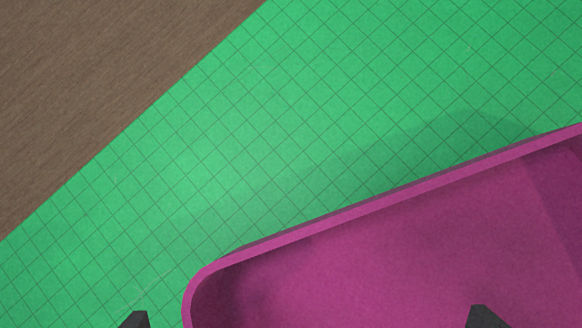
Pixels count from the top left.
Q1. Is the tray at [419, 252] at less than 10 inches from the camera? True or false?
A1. true

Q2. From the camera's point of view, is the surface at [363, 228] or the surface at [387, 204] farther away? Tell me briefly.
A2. The surface at [363, 228] is deeper.

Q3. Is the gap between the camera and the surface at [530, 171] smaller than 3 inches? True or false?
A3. false

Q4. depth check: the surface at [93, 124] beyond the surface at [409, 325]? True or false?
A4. true

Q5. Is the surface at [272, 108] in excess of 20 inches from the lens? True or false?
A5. false

